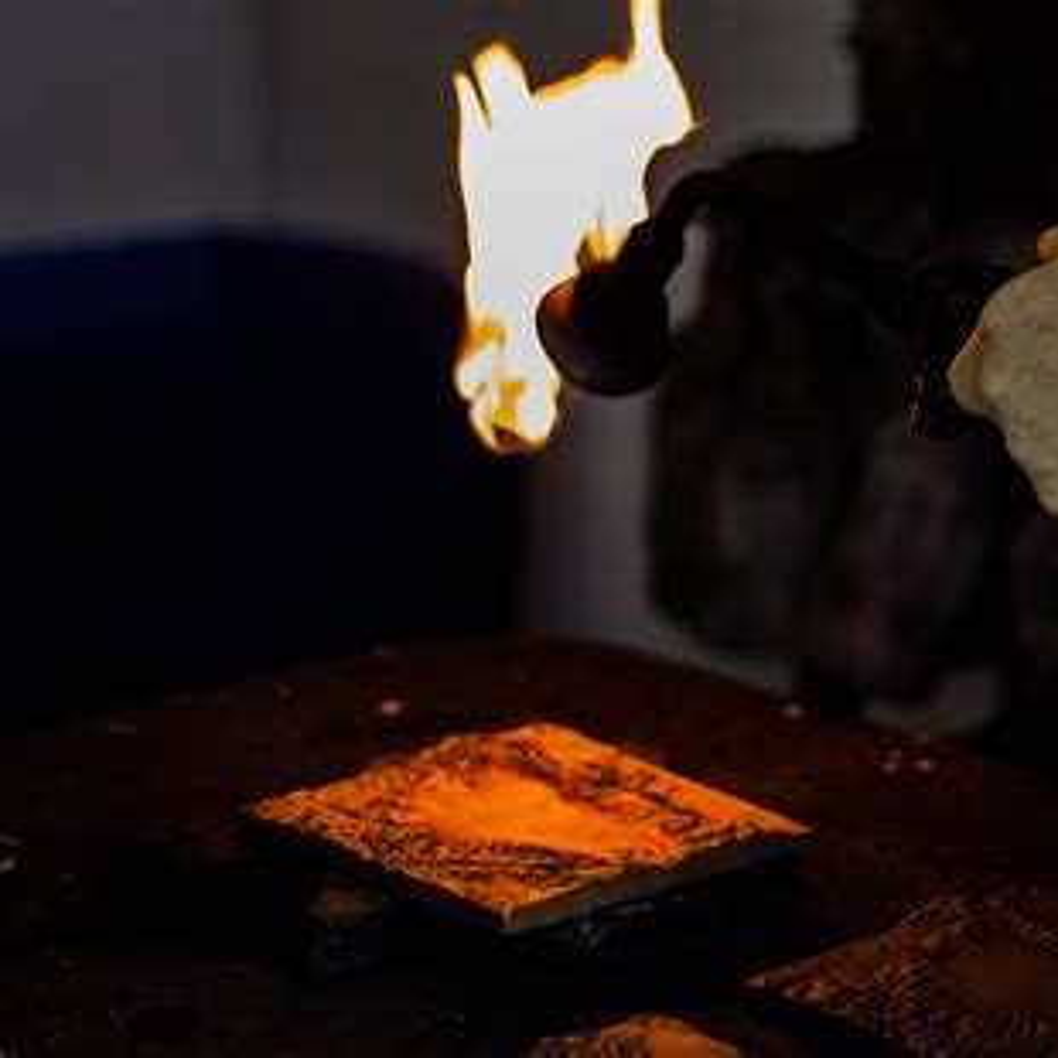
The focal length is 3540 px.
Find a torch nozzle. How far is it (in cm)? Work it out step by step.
Pixel: (636, 305)
Endpoints: (547, 295), (981, 308)
Span in pixels = sqrt((981 - 547)^2 + (308 - 295)^2) = 434 px
True span: about 16.4 cm
Depth = focal length * true span / span in pixels = 3540 * 16.4 / 434 = 133.8 cm
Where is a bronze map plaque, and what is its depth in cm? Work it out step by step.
Pixel: (530, 827)
Endpoints: (250, 813), (803, 834)
Span in pixels = sqrt((803 - 250)^2 + (834 - 813)^2) = 553 px
True span: about 21.8 cm
Depth = focal length * true span / span in pixels = 3540 * 21.8 / 553 = 139.6 cm
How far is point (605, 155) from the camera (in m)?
1.440
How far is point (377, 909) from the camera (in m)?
1.341
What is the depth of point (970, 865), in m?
1.455
